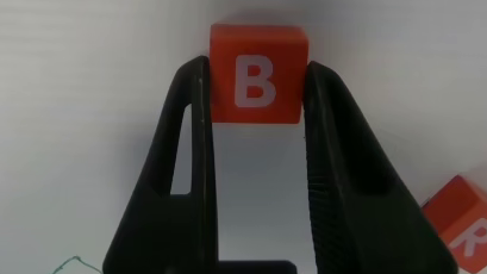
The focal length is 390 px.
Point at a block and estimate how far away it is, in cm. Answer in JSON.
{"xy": [258, 53], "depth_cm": 11.2}
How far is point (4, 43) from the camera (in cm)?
12.9
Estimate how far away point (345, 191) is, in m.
0.08
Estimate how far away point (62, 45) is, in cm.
13.0
